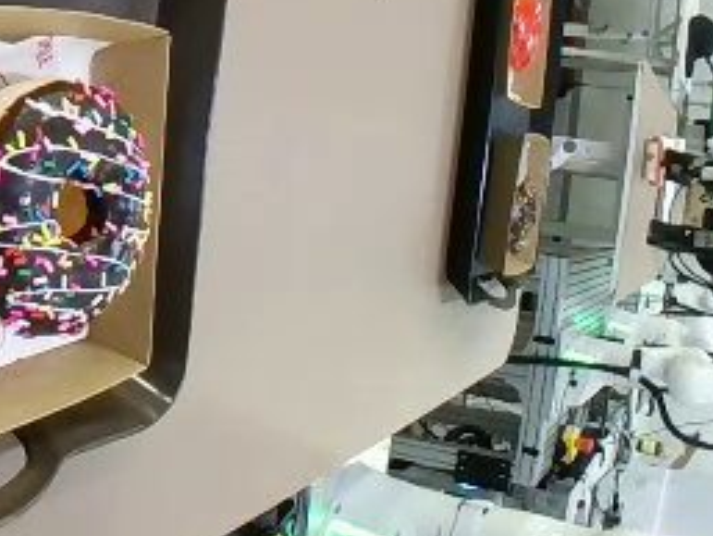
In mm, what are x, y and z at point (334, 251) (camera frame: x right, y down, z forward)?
(-15, -11, 678)

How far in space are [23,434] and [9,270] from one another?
8.7cm

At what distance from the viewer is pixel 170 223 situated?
0.454 m

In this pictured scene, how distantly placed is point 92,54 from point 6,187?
82mm

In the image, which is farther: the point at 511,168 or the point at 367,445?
the point at 511,168

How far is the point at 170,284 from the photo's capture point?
0.458m

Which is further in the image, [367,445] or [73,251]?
[367,445]

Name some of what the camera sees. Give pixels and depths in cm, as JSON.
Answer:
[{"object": "sprinkled donut", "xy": [54, 212], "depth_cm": 34.3}]

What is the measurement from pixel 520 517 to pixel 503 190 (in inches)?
15.90

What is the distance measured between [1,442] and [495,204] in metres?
0.631

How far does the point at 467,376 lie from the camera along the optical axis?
104.0 cm

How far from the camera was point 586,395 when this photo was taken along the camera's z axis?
9.645 feet

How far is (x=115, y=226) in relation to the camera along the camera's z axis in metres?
0.374

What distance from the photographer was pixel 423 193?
835mm

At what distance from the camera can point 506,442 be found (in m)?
2.792

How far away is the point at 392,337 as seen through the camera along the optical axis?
2.678 ft

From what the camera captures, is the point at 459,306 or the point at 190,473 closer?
the point at 190,473

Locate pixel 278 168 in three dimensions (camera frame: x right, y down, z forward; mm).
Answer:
(-46, -59, 586)
